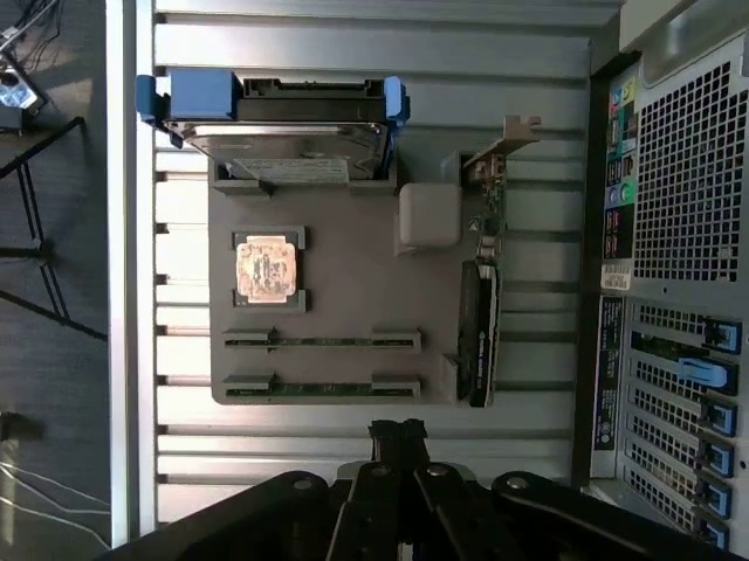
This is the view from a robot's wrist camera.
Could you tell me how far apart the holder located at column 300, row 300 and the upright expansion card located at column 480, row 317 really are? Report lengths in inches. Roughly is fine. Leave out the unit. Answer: 5
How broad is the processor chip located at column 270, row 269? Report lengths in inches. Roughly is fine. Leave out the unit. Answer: 2
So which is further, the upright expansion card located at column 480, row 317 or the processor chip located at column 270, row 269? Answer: processor chip
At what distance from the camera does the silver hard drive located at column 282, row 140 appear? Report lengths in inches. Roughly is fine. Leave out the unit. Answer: 8
